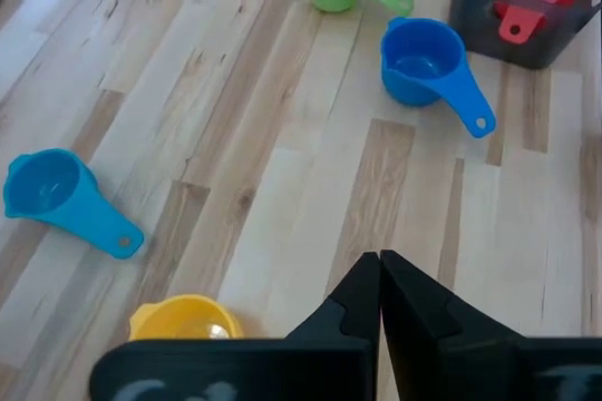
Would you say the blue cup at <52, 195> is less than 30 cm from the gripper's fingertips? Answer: No
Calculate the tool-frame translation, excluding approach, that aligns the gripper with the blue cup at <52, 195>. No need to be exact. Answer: Left: 29 cm and down: 5 cm
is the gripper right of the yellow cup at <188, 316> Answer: Yes
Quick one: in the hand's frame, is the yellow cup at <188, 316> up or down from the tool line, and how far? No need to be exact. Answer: Down: 12 cm
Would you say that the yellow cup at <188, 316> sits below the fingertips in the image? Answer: Yes
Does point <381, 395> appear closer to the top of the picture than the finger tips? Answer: No
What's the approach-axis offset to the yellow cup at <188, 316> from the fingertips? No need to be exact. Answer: 14 cm
